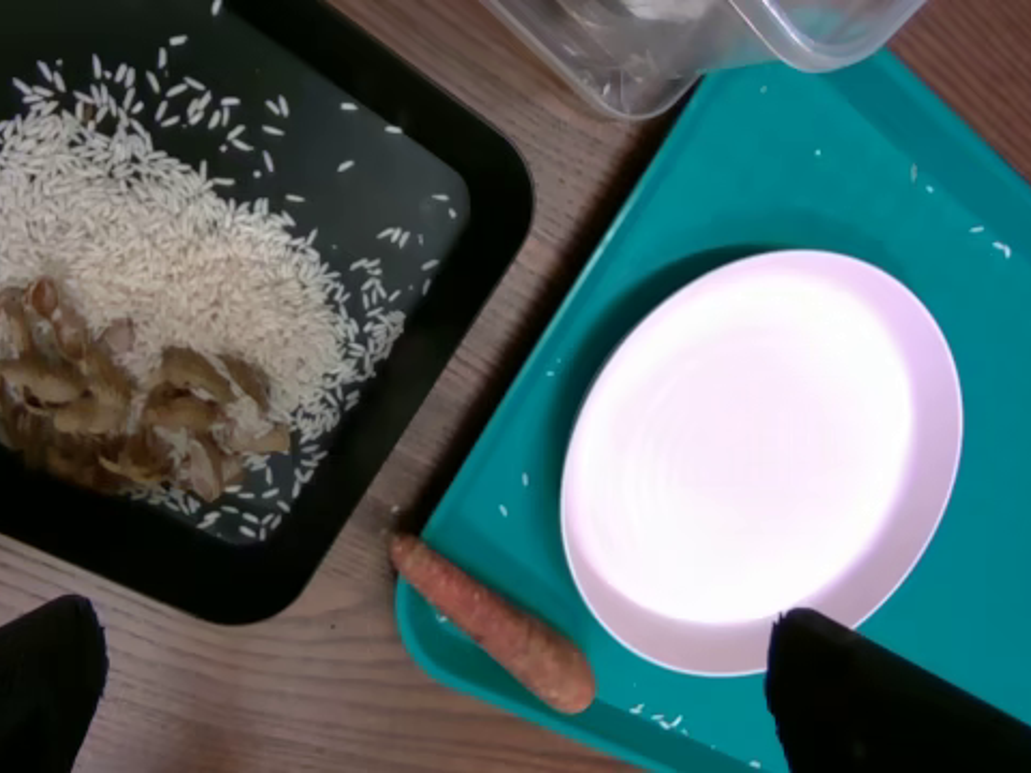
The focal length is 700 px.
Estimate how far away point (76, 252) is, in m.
0.230
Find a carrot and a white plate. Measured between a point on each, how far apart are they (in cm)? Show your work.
Carrot: pixel (538, 655), depth ≈ 27.7 cm
White plate: pixel (763, 460), depth ≈ 30.4 cm
Difference in the image plane ≈ 12.7 cm
Depth difference = 30.4 − 27.7 = 2.7 cm
Distance = √(difference in the image plane² + depth difference²) = √(12.7² + 2.7²) = 13.0 cm
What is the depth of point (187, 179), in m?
0.236
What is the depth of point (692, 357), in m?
0.287
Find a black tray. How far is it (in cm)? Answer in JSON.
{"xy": [280, 44], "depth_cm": 23.3}
